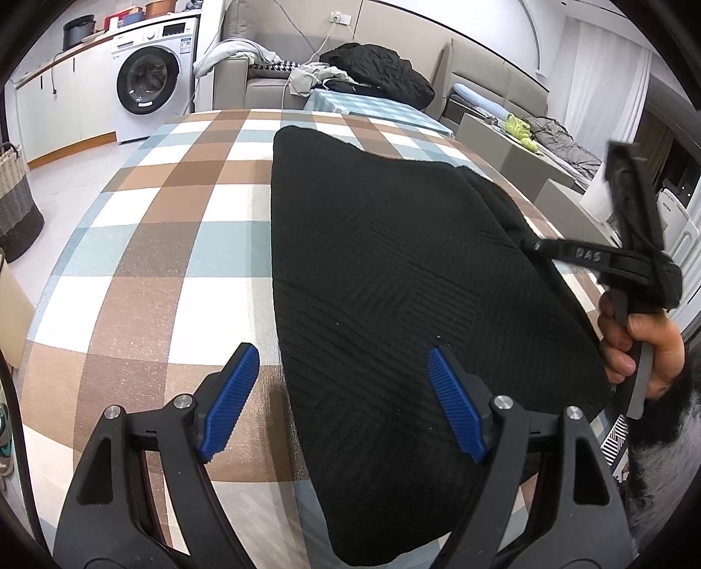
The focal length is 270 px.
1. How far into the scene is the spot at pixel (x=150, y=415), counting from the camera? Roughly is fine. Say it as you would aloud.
sixty-three millimetres
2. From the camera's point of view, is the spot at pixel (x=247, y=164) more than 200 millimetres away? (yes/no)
yes
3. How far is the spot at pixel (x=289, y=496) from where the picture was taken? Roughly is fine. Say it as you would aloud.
one hundred eleven millimetres
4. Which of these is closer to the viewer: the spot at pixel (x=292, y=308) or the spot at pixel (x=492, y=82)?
the spot at pixel (x=292, y=308)
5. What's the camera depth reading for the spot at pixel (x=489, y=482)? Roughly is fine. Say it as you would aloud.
forty-two millimetres
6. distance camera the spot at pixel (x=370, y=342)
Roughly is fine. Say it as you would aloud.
one hundred sixty-two millimetres
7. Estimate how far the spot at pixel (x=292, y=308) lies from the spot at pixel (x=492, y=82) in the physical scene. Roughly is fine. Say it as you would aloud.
three thousand six hundred fifteen millimetres
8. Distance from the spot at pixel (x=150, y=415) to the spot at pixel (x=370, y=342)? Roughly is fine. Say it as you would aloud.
one hundred twenty-seven millimetres
